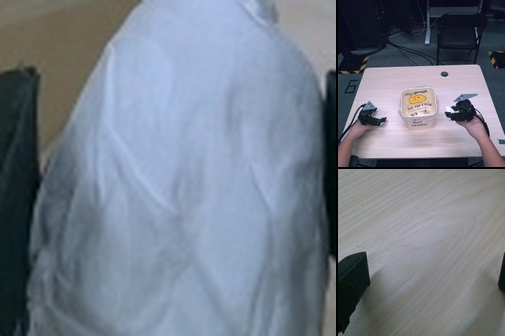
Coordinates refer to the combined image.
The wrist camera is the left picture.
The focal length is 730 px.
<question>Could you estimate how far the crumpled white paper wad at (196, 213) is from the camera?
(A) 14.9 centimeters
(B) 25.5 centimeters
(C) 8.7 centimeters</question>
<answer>C</answer>
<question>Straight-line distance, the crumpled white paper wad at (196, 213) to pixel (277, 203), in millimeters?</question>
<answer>10 millimeters.</answer>
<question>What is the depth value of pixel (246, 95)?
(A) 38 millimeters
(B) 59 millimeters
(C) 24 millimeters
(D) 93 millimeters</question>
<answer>D</answer>
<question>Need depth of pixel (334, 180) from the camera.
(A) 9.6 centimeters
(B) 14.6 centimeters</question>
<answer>A</answer>
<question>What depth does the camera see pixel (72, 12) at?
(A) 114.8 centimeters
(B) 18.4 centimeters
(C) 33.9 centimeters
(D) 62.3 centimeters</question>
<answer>B</answer>
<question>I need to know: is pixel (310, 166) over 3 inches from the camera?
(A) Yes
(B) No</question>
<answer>A</answer>
